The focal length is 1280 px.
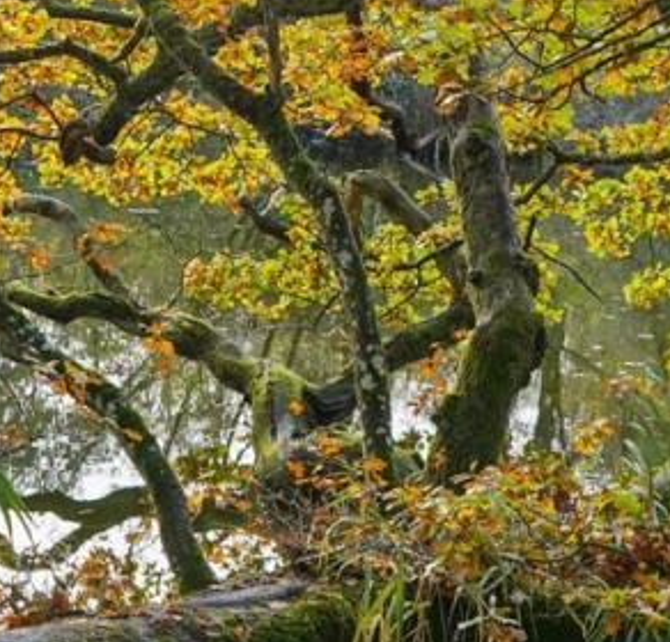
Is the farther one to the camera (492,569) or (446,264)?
(446,264)

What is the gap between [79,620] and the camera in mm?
4803

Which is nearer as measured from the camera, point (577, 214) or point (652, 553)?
point (652, 553)

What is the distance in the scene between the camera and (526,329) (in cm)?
784

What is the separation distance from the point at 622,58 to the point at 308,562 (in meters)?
2.62

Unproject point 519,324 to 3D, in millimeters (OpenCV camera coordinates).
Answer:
(1116, 16, 7818)

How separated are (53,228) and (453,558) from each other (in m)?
23.9

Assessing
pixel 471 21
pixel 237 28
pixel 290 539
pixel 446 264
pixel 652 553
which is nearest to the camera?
pixel 471 21

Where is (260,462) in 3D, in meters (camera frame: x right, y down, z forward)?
(-0.50, 0.93, 8.62)

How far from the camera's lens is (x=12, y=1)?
31.9ft

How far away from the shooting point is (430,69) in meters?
5.10

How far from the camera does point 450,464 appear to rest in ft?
23.9

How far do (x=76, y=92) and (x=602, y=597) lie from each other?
75.4 ft

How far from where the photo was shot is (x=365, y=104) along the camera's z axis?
915 cm

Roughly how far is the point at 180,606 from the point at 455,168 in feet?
14.8

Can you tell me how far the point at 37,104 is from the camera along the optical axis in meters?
7.70

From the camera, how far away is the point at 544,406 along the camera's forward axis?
15793 mm

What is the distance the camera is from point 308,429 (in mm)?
8763

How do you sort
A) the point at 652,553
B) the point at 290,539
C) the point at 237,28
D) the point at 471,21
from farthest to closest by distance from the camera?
the point at 237,28 > the point at 290,539 > the point at 652,553 > the point at 471,21

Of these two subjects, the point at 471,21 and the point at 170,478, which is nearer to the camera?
the point at 471,21

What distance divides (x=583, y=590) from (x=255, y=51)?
25.6ft

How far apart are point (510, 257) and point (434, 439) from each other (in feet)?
4.76

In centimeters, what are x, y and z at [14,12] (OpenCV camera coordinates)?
(-247, -238, 967)
